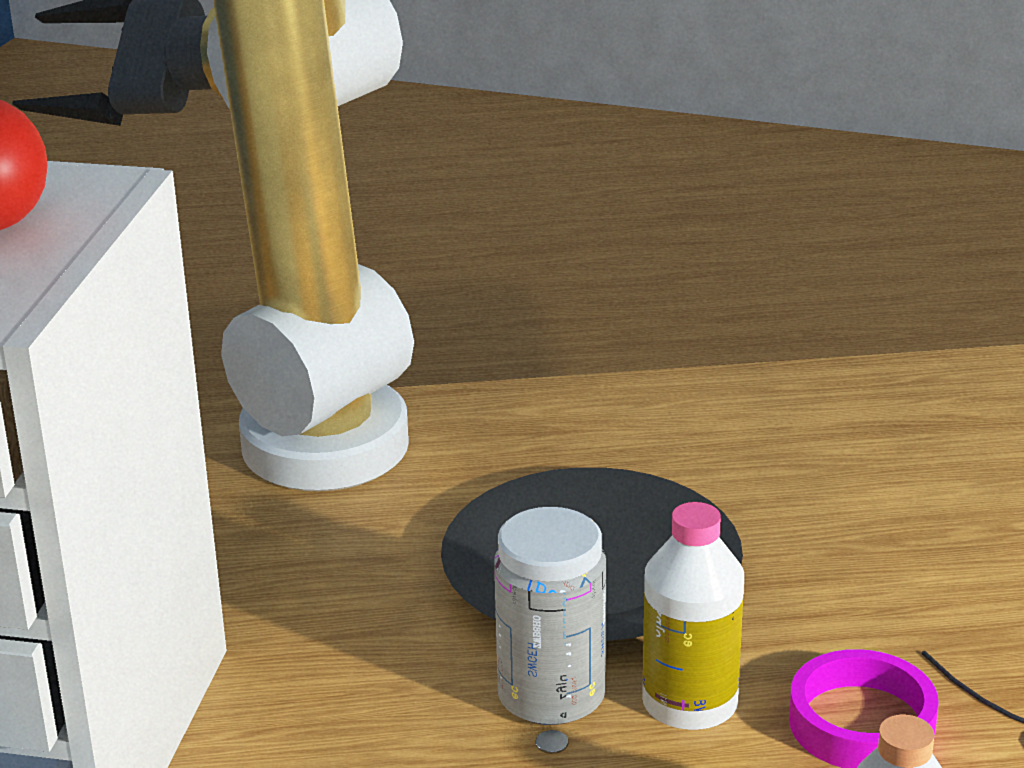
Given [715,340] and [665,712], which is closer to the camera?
[665,712]

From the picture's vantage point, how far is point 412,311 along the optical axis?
3.75 meters

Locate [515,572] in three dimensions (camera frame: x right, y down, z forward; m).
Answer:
(0.002, 0.117, 1.251)

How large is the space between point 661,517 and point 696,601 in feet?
0.82

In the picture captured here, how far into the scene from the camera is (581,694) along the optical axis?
50.90 inches

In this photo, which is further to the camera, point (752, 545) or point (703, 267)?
point (703, 267)

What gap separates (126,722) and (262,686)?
162mm

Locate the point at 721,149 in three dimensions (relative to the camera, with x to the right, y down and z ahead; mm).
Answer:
(456, -510, 4373)

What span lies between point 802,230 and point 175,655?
2898 mm

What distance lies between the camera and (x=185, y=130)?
451.6cm

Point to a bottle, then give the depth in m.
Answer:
(692, 623), 1.257 m

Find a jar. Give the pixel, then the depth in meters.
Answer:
(550, 615), 1.254 meters

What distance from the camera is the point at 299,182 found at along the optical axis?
1455mm

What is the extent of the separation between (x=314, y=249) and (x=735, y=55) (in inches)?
121.97

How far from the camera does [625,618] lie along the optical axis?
138.8 centimetres

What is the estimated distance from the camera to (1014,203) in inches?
161.85

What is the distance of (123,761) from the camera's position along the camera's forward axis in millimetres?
1197

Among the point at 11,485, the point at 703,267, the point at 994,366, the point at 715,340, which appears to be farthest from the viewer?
the point at 703,267

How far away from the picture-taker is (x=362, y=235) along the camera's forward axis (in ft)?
13.24
